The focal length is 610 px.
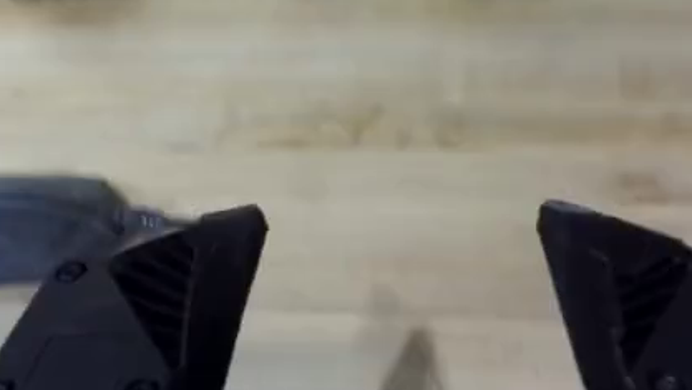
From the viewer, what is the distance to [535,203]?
45.0 cm

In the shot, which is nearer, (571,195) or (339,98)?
(571,195)

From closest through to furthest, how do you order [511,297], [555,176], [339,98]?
[511,297], [555,176], [339,98]

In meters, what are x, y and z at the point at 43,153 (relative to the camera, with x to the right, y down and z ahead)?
(-0.258, -0.036, 0.545)

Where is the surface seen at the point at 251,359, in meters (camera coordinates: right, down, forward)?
(-0.066, 0.117, 0.442)

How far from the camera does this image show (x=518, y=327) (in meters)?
0.417

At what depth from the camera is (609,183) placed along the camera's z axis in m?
0.446

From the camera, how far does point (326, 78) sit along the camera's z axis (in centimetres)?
52.8

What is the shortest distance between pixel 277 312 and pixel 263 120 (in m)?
0.166

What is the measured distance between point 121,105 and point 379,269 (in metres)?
0.278

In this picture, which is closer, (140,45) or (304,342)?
(304,342)

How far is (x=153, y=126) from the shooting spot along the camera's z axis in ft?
1.763

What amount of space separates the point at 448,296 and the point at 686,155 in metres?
0.213

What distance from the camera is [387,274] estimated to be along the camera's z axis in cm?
44.8

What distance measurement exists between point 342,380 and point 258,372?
0.061 m

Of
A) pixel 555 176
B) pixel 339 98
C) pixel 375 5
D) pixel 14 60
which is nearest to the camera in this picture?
pixel 555 176

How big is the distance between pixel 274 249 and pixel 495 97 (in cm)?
21.7

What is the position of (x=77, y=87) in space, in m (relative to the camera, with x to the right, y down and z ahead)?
(-0.242, -0.098, 0.570)

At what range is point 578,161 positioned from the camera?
1.500 feet

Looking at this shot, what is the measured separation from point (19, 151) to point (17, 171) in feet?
0.066

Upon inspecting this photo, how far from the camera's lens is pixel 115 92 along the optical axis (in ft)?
1.837

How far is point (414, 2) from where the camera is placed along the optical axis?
0.548 meters

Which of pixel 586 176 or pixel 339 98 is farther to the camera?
pixel 339 98
